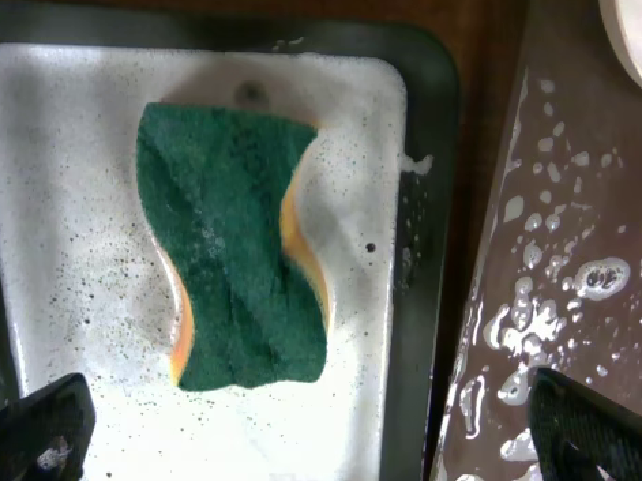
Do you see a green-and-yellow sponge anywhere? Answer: Yep
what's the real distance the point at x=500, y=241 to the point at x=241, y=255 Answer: Straight line: 136 millimeters.
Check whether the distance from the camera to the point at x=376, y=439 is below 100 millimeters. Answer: Nope
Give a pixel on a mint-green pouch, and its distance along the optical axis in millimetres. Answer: No mint-green pouch in view, so I can't say.
